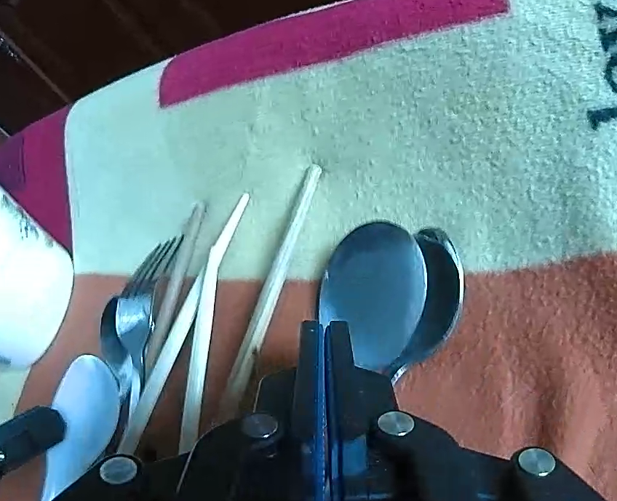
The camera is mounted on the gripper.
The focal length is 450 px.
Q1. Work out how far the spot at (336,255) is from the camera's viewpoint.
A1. The spot at (336,255) sits about 155 mm away.

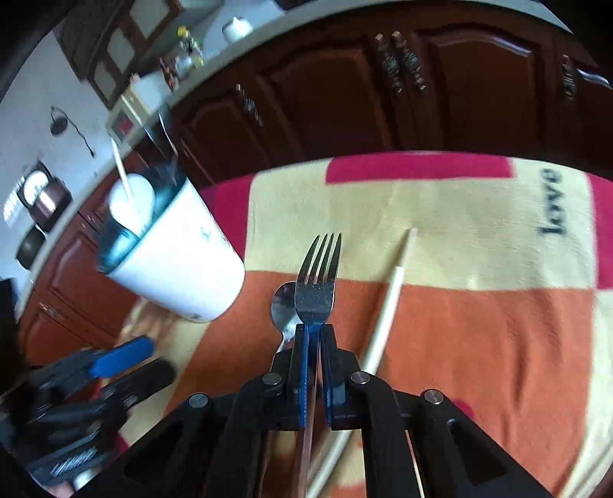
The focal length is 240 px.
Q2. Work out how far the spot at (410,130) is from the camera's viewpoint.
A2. The spot at (410,130) sits about 456 mm away.

